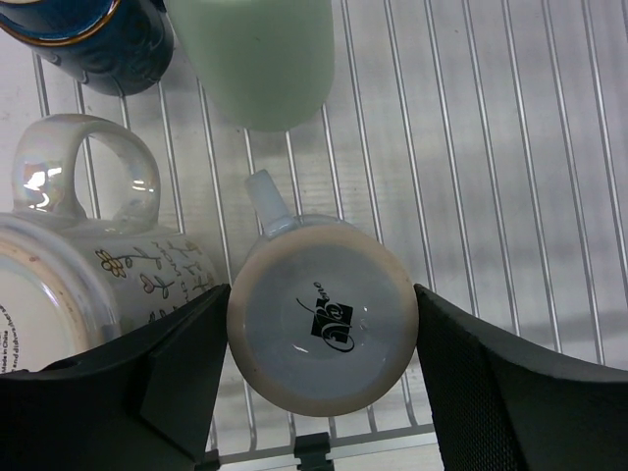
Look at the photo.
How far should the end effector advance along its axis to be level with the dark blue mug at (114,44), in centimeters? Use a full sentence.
Along the tool axis, the dark blue mug at (114,44) sits beyond the tool tip by 10.4 cm.
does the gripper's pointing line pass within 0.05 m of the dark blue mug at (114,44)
no
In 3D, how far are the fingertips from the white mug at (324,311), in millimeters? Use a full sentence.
From the end effector fingertips to the white mug at (324,311) it is 19 mm.
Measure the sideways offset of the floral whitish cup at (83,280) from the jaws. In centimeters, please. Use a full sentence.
To line the gripper up with the floral whitish cup at (83,280), it needs to move 6.7 cm to the left.
